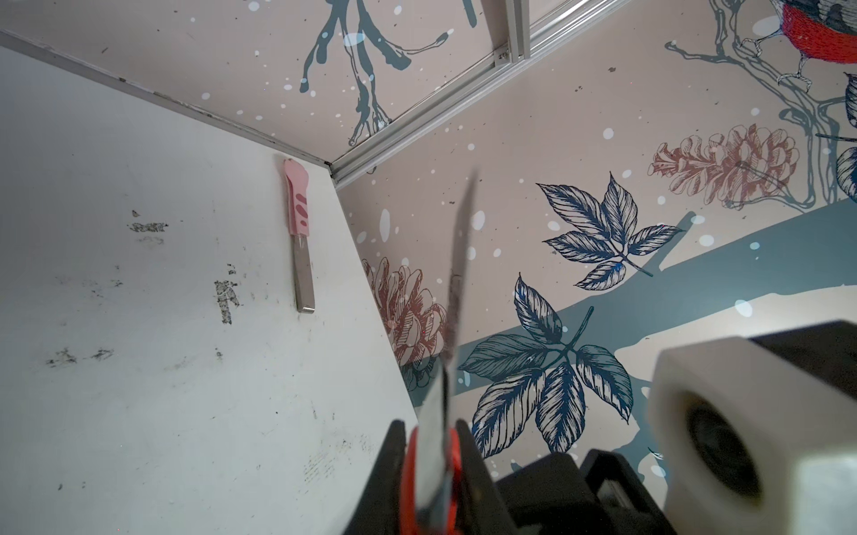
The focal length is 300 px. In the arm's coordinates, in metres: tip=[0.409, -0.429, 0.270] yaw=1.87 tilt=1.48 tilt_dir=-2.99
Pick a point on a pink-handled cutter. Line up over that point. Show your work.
Pink-handled cutter: pixel (299, 222)
Where the gripper would land: (424, 434)
Gap right in the picture ≈ 0.013 m, ignoring height (the point only appears left of the landing spot because of the viewpoint)
Gap up in the picture ≈ 0.348 m
Picture right, in the arm's axes = (cos(yaw), sin(yaw)) = (cos(1.87), sin(1.87)) = (-0.295, 0.956)
Picture up, in the arm's axes = (-sin(yaw), cos(yaw)) = (-0.956, -0.295)
Move = gap right × picture right + gap up × picture up = 0.013 × (-0.295, 0.956) + 0.348 × (-0.956, -0.295) = (-0.337, -0.090) m
New position = tip + move = (0.409, -0.429) + (-0.337, -0.090) = (0.072, -0.519) m
Distance to move = √((-0.337)² + (-0.090)²) = 0.349 m
Already lined up (within 0.02 m)? 0.349 ≥ 0.02, so no
